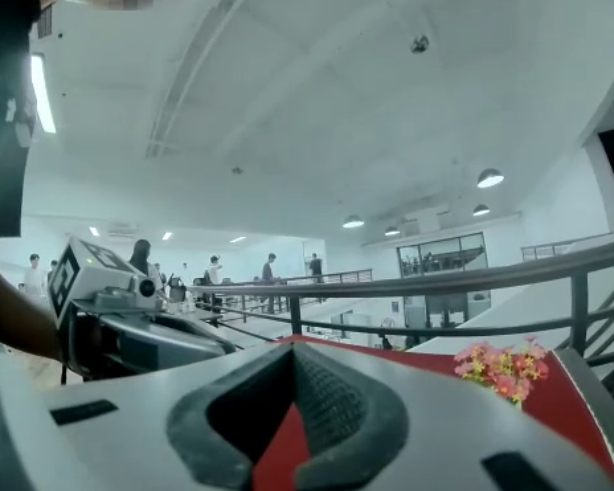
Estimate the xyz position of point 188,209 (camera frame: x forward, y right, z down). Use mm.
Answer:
(3761, -2490, -762)

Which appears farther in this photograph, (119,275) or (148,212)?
(148,212)

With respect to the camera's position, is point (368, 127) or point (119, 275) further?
point (368, 127)

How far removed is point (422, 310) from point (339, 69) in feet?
25.590

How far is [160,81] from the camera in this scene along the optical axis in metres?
1.648

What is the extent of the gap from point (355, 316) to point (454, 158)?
239.66 inches

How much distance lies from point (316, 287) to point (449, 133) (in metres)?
4.400

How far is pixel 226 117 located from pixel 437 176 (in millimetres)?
5232

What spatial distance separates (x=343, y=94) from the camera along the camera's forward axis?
2612 millimetres

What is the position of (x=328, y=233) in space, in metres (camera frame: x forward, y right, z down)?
(5.710, 0.629, -0.343)

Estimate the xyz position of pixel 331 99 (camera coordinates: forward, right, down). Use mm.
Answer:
(2699, 411, -2256)

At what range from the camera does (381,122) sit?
10.522 feet

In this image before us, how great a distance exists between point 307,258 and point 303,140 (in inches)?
121.12

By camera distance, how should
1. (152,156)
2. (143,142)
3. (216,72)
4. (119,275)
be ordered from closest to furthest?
(119,275) → (216,72) → (143,142) → (152,156)

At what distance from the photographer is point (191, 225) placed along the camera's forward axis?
3.869 m

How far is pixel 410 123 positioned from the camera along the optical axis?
3.195m

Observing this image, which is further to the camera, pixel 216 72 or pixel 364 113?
pixel 364 113

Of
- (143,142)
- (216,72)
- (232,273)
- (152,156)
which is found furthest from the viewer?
(232,273)

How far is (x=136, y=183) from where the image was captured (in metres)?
3.050

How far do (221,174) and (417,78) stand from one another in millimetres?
3988

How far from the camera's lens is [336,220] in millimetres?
5826

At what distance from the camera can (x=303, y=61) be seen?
6.625 feet

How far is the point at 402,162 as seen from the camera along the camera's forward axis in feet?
14.216
